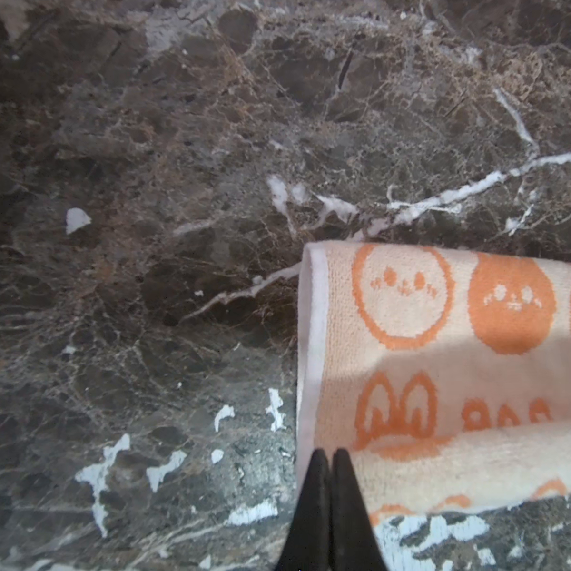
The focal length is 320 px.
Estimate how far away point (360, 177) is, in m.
0.156
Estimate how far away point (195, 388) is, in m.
0.149
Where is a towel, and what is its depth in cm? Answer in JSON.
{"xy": [526, 346], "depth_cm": 15.2}
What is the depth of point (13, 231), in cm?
13.0
